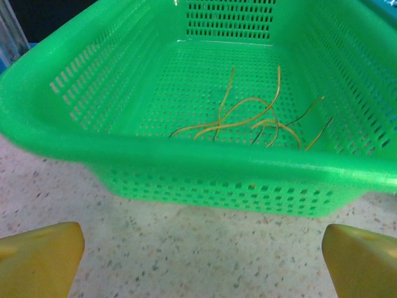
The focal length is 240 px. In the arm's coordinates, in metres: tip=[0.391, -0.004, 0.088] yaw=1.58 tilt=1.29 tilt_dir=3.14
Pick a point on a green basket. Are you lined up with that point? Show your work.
Green basket: pixel (185, 157)
Where the gripper would land, going straight down: (197, 296)
Error right in the picture: about -0.007 m
Error up in the picture: about 0.022 m
Picture right, in the arm's axes = (cos(yaw), sin(yaw)) = (cos(1.58), sin(1.58)) = (-0.009, 1.000)
Picture up, in the arm's axes = (-sin(yaw), cos(yaw)) = (-1.000, -0.009)
Move = error right * picture right + error up * picture up = -0.007 * (-0.009, 1.000) + 0.022 * (-1.000, -0.009) = (-0.022, -0.007) m
Target = tip + move = (0.391, -0.004) + (-0.022, -0.007) = (0.369, -0.011) m
Length of the move = sqrt((-0.022)^2 + (-0.007)^2) = 0.023 m
Lined up (within 0.02 m)? 0.023 >= 0.02, so no
